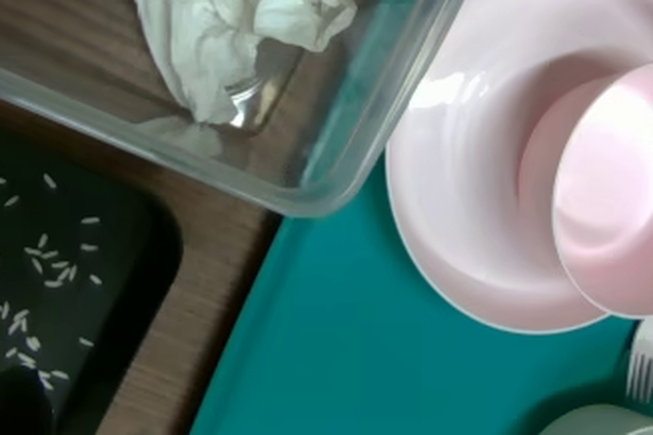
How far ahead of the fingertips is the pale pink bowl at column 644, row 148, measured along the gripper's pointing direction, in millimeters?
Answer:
Close to 243 millimeters.
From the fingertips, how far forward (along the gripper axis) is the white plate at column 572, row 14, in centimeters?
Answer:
Close to 24.8 centimeters.
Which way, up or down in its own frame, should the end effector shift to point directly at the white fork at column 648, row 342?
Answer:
Move down.
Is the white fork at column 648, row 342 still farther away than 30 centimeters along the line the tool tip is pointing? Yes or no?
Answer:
No
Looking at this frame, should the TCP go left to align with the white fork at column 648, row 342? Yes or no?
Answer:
No
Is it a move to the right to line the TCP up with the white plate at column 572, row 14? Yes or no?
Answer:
Yes
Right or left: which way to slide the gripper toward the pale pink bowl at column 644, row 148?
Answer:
Should be right.
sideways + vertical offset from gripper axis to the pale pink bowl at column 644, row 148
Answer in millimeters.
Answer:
It's 150 millimeters right and 66 millimeters down.
